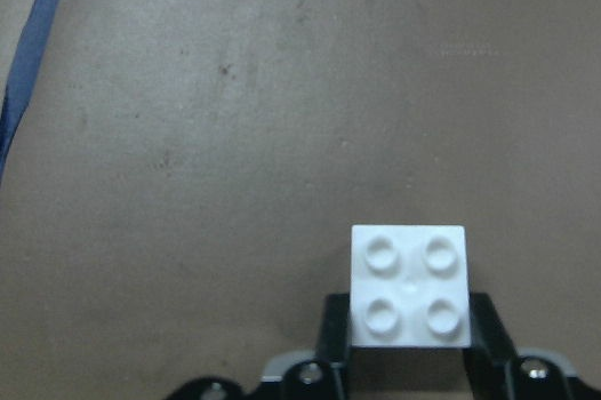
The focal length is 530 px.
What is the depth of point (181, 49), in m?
0.192
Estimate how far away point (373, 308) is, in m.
0.140
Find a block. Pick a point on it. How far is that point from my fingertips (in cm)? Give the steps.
Where the fingertips would meet: at (407, 327), depth ≈ 16.0 cm
Block: at (409, 296), depth ≈ 14.2 cm
Forward = object depth - fingertip depth = 14.2 - 16.0 = -1.8 cm
Right of the fingertips ≈ -0.1 cm
Down from the fingertips ≈ -1.5 cm
Distance = √(forward² + right² + down²) = √((-1.8)² + (-0.1)² + (-1.5)²) = 2.3 cm
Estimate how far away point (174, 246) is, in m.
0.168
